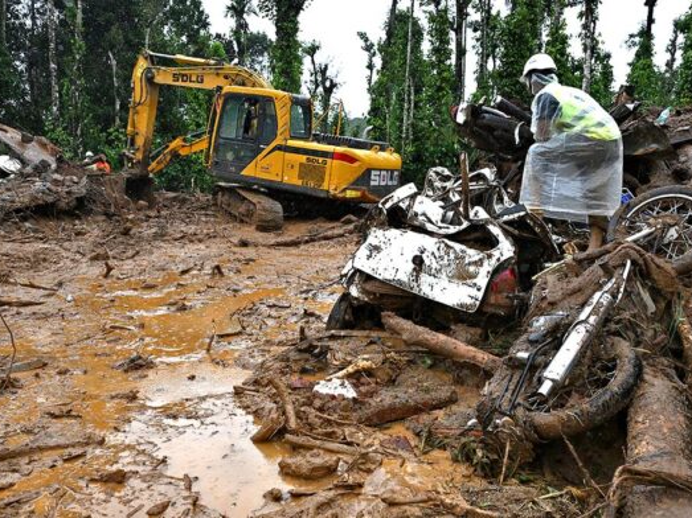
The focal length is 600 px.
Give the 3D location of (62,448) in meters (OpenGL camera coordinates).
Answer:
(-1.64, -1.10, -3.51)

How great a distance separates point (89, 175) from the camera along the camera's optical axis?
43.4ft

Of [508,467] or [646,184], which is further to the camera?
[646,184]

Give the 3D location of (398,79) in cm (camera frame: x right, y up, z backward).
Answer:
(227, 770, -2586)

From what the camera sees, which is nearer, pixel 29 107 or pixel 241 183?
pixel 241 183

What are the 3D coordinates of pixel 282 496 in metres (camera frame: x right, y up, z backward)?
(-0.32, -1.19, -3.04)

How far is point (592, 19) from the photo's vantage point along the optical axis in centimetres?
1743

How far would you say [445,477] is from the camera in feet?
10.3

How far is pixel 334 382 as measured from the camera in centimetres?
419

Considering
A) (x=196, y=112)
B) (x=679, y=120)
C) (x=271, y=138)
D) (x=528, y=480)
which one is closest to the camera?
(x=528, y=480)

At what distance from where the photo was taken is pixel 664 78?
32752 millimetres

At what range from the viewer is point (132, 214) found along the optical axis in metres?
13.1

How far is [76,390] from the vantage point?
4400mm

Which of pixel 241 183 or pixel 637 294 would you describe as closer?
pixel 637 294

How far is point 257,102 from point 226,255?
13.4 ft

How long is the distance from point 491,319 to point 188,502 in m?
2.74

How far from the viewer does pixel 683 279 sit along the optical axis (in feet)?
13.8

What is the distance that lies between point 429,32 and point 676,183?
61.1ft

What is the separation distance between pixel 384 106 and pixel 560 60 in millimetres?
8037

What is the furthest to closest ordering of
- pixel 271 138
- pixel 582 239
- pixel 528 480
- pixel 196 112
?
1. pixel 196 112
2. pixel 271 138
3. pixel 582 239
4. pixel 528 480

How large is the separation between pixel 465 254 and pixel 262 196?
28.3ft

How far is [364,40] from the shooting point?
34.0 m

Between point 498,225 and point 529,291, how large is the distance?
58cm
